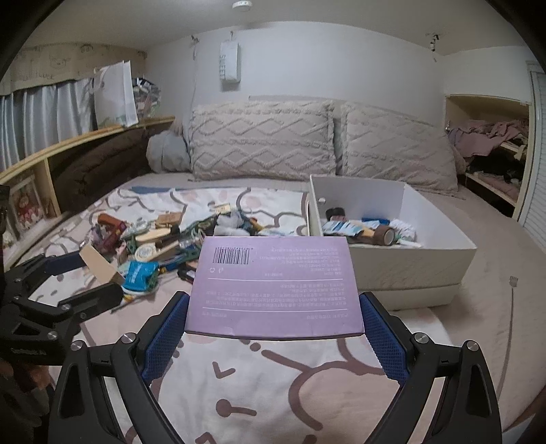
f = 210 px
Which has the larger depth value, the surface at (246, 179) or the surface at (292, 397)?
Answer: The surface at (246, 179).
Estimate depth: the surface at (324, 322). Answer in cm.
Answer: 9.8 cm.
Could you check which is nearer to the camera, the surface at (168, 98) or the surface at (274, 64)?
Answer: The surface at (274, 64).
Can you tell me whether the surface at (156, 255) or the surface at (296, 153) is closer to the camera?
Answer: The surface at (156, 255).
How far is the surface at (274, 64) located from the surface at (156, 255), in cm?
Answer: 129.2 cm.
